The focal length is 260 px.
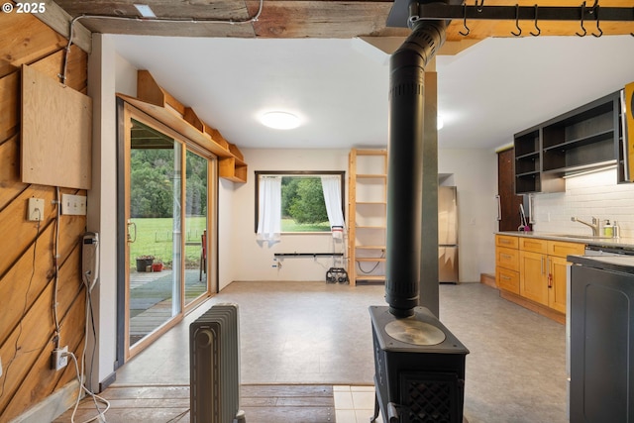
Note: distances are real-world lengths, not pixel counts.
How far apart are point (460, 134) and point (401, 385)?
3.95 m

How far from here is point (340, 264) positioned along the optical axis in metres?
4.80

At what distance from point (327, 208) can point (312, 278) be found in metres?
1.32

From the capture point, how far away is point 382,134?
13.3 feet

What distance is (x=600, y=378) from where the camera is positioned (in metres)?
1.17

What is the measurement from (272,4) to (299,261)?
3.96m

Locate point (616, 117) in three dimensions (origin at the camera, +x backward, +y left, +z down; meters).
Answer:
(-2.61, -3.00, -0.94)

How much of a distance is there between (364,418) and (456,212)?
4012mm

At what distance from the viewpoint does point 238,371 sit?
1.47 meters

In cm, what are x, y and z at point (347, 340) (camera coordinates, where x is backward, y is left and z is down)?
(-249, -29, 123)

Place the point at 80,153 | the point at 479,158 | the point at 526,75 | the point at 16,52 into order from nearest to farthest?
1. the point at 16,52
2. the point at 80,153
3. the point at 526,75
4. the point at 479,158

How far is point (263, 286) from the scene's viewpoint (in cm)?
446

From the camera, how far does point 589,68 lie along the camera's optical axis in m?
2.21

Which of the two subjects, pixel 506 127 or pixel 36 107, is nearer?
pixel 36 107

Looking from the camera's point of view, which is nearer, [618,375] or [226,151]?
[618,375]

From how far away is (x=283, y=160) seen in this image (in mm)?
4855

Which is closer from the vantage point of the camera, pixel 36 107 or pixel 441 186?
pixel 36 107

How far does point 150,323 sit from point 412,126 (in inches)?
117

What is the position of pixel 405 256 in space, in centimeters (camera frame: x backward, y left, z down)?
(-121, -41, 21)

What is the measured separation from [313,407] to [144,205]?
7.28 feet

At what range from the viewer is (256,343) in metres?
2.45

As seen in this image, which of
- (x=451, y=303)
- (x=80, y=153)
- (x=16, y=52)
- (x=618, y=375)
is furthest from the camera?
(x=451, y=303)

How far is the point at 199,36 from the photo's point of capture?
170 centimetres
